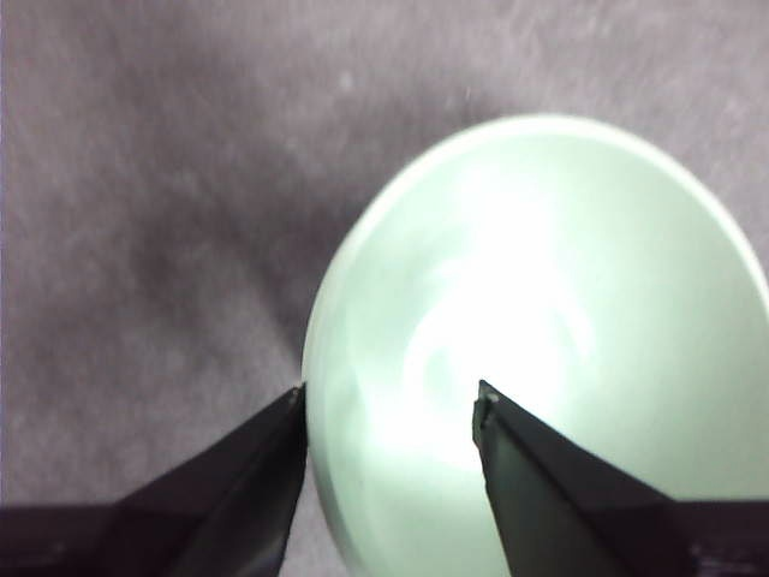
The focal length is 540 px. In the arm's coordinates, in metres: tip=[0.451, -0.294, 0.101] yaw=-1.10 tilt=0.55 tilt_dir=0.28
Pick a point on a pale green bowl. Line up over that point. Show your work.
Pale green bowl: pixel (546, 259)
Where the gripper would land: (377, 396)
Gap right in the picture ~ 0.061 m
Gap up in the picture ~ 0.049 m
Picture right, in the arm's axes = (cos(yaw), sin(yaw)) = (cos(-1.10), sin(-1.10)) = (0.454, -0.891)
Picture up, in the arm's axes = (-sin(yaw), cos(yaw)) = (0.891, 0.454)
Move = gap right * picture right + gap up * picture up = 0.061 * (0.454, -0.891) + 0.049 * (0.891, 0.454) = (0.071, -0.032) m
New position = tip + move = (0.451, -0.294) + (0.071, -0.032) = (0.522, -0.326) m
Distance to move = sqrt(0.071**2 + (-0.032)**2) = 0.078 m
Lined up already (within 0.02 m)? 0.078 >= 0.02, so no
